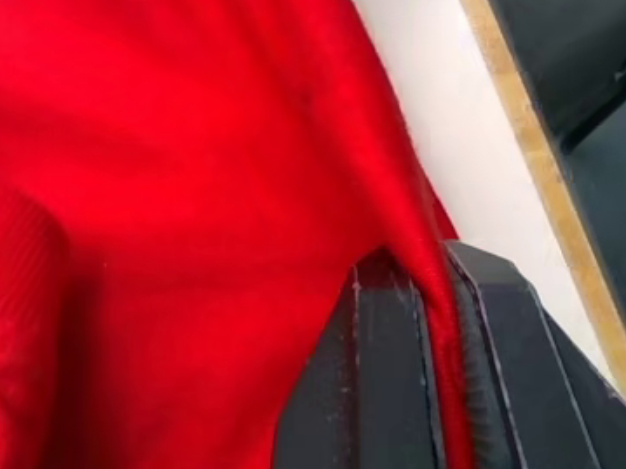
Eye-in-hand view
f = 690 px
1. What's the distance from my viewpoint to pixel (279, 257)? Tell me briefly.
It's about 10.7 centimetres away.
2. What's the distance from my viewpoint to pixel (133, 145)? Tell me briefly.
It's about 12.1 centimetres away.
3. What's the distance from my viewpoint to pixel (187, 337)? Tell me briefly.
It's about 10.2 centimetres away.
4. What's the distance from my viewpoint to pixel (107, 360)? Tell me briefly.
It's about 10.0 centimetres away.
